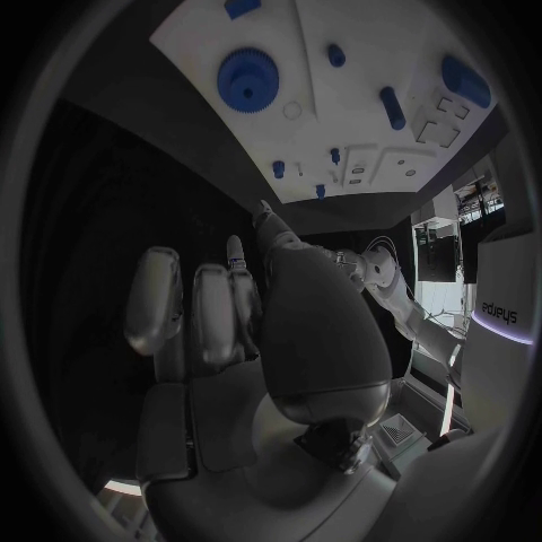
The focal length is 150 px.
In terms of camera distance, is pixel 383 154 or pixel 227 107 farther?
pixel 383 154

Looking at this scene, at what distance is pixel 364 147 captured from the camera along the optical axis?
0.179 metres

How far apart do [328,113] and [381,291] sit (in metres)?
0.436

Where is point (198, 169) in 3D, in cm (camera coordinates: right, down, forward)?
(-13.2, -15.3, 24.3)

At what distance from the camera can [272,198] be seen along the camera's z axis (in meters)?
0.382

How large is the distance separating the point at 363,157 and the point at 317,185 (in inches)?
4.83

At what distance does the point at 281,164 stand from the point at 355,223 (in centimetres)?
47.9

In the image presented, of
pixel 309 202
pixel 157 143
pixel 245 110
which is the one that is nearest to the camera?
pixel 245 110

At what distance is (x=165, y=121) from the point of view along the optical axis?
0.434 ft

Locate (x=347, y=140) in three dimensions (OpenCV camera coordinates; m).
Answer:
(0.120, -0.158, 0.178)

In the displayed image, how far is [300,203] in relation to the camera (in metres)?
0.417

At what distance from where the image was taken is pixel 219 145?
0.642 feet

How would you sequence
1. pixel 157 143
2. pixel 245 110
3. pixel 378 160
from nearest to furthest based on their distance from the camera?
pixel 245 110 → pixel 157 143 → pixel 378 160

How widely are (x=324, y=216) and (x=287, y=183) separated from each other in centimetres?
26.2

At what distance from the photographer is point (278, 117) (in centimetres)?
15.4

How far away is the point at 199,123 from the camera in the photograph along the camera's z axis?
151mm

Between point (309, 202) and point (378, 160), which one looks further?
point (309, 202)

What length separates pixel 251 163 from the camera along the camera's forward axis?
0.805 ft

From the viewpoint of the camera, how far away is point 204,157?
0.216 m

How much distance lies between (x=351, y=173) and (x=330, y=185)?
0.070 m

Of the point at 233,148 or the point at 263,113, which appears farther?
the point at 233,148

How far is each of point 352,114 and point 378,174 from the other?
0.503 feet

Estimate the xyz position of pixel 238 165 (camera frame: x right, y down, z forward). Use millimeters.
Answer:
(-53, -154, 248)
